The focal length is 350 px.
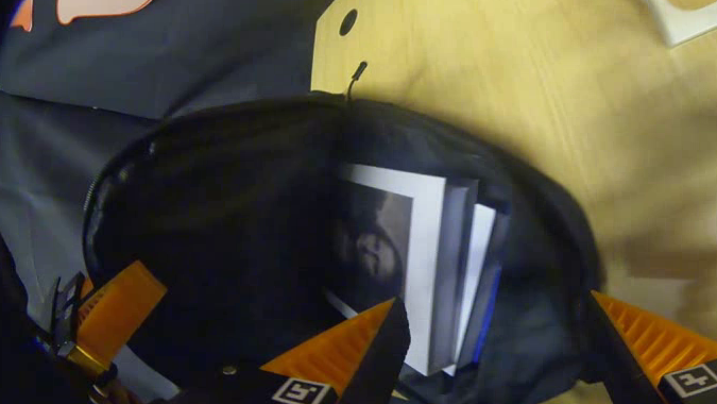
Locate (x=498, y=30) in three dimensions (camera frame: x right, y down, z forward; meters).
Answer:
(0.111, -0.170, 0.242)

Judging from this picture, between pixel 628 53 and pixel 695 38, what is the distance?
50 millimetres

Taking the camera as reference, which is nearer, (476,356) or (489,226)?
(489,226)

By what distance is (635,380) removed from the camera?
0.062m

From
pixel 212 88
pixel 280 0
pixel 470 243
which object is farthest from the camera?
pixel 212 88

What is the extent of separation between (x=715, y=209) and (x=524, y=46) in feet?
0.656

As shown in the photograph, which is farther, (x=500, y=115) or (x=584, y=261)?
(x=500, y=115)

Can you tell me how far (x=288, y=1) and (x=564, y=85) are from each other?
1.915 feet

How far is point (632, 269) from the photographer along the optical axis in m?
0.151

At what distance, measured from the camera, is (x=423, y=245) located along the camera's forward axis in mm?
228

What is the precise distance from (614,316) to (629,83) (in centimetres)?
16.2

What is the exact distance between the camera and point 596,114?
17.1 centimetres

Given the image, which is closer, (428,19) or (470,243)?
(470,243)

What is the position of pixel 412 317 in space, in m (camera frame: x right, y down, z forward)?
(0.035, 0.099, 0.243)

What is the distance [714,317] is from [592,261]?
9.2 centimetres

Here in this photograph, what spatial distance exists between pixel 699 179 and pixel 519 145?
13.4 centimetres

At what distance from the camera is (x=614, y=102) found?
159 millimetres

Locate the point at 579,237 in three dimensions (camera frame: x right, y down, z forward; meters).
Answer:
(0.127, 0.027, 0.169)

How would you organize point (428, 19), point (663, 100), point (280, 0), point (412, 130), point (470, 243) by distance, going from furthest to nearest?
point (280, 0)
point (428, 19)
point (412, 130)
point (470, 243)
point (663, 100)

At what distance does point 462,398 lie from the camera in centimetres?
24.0

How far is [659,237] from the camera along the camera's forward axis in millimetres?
136

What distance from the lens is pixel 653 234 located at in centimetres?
13.9

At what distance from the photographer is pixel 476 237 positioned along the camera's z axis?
214 mm
